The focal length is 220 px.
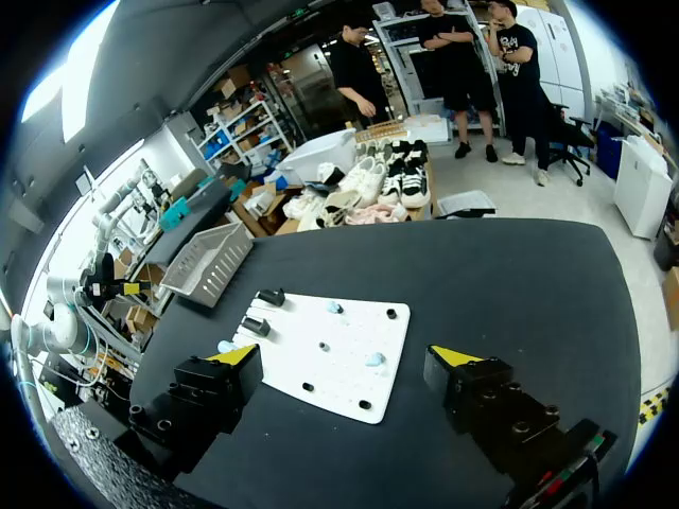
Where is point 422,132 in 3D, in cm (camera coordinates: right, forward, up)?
(51.0, 120.4, 87.4)

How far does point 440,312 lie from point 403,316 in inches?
1.95

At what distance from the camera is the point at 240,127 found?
295.8cm

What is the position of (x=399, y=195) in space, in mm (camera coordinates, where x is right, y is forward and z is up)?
(218, 838, 280)

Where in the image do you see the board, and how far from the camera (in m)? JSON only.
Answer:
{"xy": [318, 378], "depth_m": 0.265}

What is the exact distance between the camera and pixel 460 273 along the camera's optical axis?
290mm

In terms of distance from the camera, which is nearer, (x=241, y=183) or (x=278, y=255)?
(x=278, y=255)

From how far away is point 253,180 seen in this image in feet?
10.746

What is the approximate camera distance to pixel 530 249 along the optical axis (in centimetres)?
25.7

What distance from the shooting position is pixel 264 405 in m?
0.268

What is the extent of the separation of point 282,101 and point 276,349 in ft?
11.378

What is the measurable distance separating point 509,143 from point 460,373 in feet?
9.470

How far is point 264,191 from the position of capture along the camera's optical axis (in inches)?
74.70

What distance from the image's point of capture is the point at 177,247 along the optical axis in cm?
111.0

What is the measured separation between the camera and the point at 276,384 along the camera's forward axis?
0.917 ft

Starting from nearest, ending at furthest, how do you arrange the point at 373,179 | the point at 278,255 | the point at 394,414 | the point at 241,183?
the point at 394,414 < the point at 278,255 < the point at 373,179 < the point at 241,183

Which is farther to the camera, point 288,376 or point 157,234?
point 157,234

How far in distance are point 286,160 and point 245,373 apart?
4.536 feet
